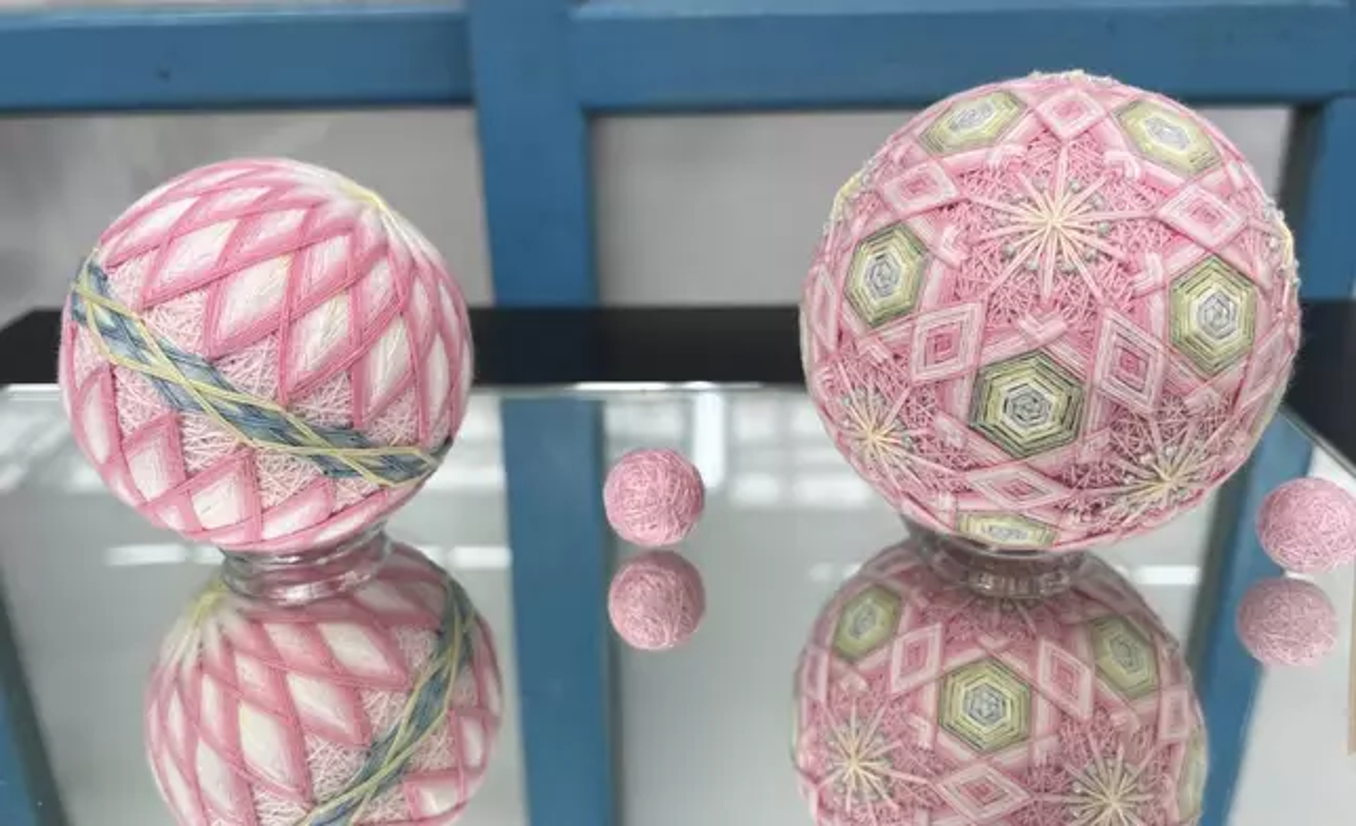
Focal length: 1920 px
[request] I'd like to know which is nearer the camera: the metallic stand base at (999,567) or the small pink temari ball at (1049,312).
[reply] Should be the small pink temari ball.
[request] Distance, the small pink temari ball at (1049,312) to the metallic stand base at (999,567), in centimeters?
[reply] I get 7.7 cm.
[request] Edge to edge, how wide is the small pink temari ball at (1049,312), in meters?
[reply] Something like 0.086 m.
